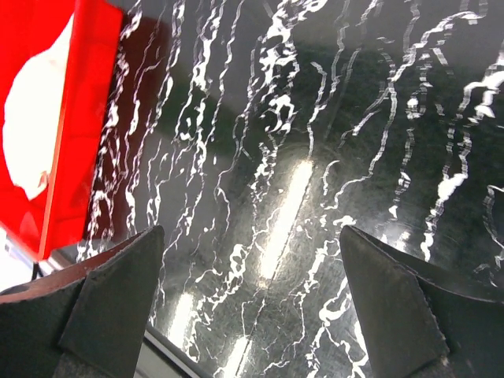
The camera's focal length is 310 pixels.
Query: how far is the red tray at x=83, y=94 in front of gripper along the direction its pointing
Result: 32.8 centimetres
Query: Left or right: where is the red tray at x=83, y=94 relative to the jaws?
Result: left
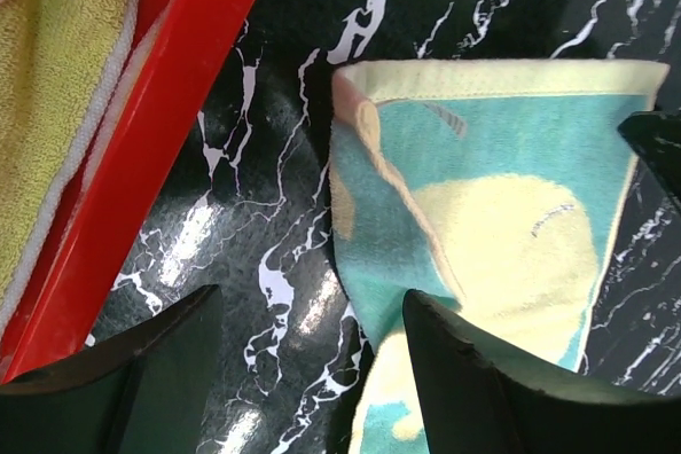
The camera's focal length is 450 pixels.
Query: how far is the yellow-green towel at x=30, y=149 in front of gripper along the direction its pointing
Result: 3.6 centimetres
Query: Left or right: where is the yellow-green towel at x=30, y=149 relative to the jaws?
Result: left
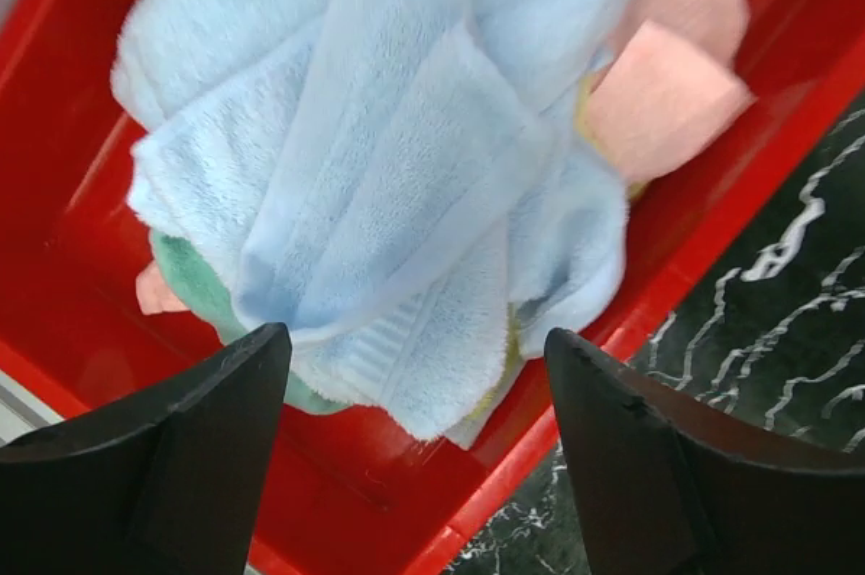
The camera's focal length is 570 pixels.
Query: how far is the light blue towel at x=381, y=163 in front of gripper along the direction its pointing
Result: 6.7 centimetres
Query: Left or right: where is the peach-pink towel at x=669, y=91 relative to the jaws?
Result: right
